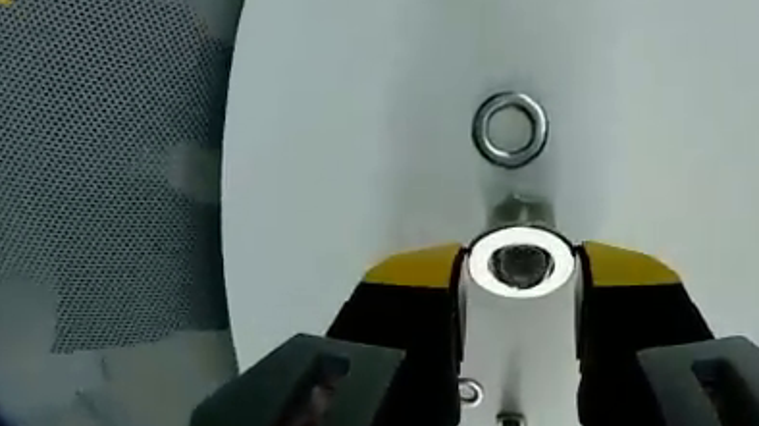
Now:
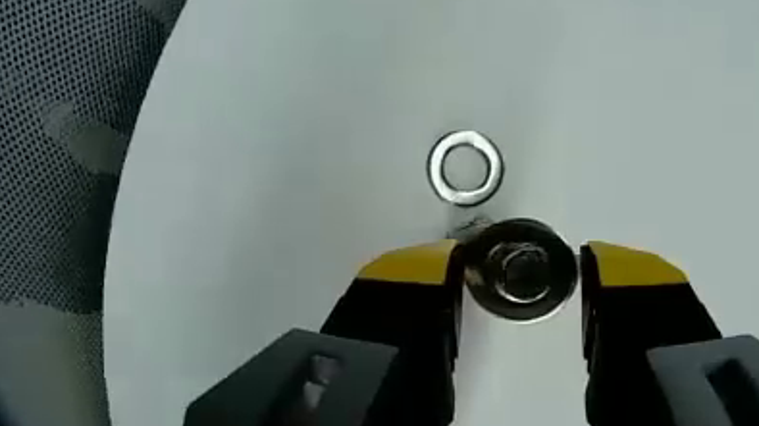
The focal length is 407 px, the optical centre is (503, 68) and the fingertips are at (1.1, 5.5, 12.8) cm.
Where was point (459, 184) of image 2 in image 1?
[506, 145]
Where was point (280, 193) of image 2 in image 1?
[350, 187]
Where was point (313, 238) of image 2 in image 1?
[384, 219]
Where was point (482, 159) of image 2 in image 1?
[526, 116]
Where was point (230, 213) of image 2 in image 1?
[314, 213]
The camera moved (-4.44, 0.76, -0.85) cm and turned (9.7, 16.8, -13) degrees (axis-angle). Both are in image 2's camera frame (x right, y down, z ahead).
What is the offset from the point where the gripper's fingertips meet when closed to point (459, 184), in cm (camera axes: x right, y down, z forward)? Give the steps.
Same point in image 1: (506, 145)
Lens distortion: small
Without the rotation = (506, 145) rotated by (-9.7, -16.8, 13) degrees = (353, 209)
Parallax in x = 353 − 459 = -106 px
Pixels from centre = 353 − 503 = -150 px
Depth = (focal length × move right − pixels from centre × move ahead) / parallax = (407 × (-4.44) − (-150) × (-0.85)) / (-106) = (-1807.08 − 127.5) / (-106) = -1934.58 / (-106) = 18.3 cm
Right of the camera ≈ -2.0 cm
Down from the camera ≈ 5.4 cm
From the fingertips = (right, down, depth) − fingertips = (-2.0, 5.4, 18.3) − (1.1, 5.5, 12.8) = (-3.1, -0.1, 5.5) cm
Would closing now pinch that exact spot? no
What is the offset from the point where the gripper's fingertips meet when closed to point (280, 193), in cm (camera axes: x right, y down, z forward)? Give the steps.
Same point in image 1: (350, 187)
Lens distortion: too large to triangulate
Depth ≈ 15.9 cm
Right of the camera ≈ -10.2 cm
Down from the camera ≈ 5.7 cm
From the fingertips = (right, down, depth) − fingertips = (-10.2, 5.7, 15.9) − (1.1, 5.5, 12.8) = (-11.3, 0.2, 3.1) cm
Would closing now pinch that exact spot? no
